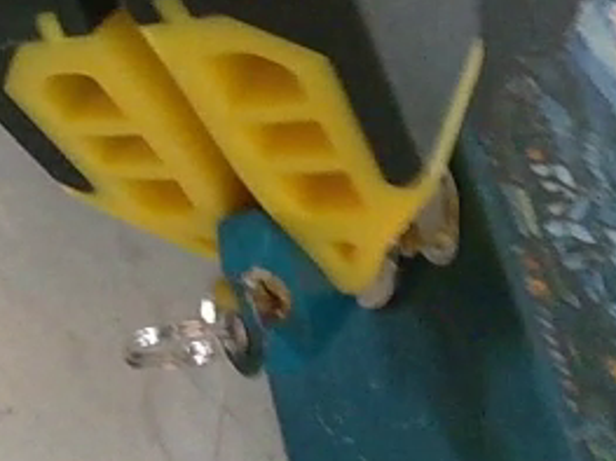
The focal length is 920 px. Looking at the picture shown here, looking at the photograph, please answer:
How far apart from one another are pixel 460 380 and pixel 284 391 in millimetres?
52

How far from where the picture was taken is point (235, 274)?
13.4cm

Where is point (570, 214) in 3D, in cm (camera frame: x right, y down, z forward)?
(4.1, -0.3, 15.6)

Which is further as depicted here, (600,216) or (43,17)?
(600,216)

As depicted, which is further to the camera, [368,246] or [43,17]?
[368,246]

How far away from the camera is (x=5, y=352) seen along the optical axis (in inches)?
6.75

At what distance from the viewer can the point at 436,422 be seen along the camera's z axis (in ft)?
0.527

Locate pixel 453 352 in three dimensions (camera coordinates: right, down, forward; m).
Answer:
(0.023, 0.020, 0.156)

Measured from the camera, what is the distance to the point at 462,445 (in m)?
0.155

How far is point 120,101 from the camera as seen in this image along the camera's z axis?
0.115 metres

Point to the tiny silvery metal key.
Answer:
(176, 342)

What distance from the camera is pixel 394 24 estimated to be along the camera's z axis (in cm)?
10.1

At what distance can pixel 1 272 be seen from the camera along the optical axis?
0.177 meters

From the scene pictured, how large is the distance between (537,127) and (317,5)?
0.078 metres

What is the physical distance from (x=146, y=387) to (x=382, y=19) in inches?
4.38

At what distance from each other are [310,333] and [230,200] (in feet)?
0.077

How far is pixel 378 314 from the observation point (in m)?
0.172

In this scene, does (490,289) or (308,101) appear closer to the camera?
(308,101)

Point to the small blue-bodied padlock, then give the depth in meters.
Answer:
(284, 321), 0.136 meters
